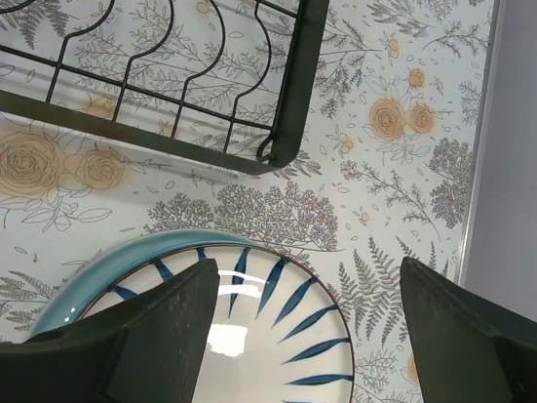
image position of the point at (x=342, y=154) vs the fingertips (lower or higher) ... higher
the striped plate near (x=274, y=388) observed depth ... 27.9 cm
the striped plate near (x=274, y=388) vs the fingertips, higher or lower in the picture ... lower
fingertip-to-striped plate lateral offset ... left by 2.6 cm
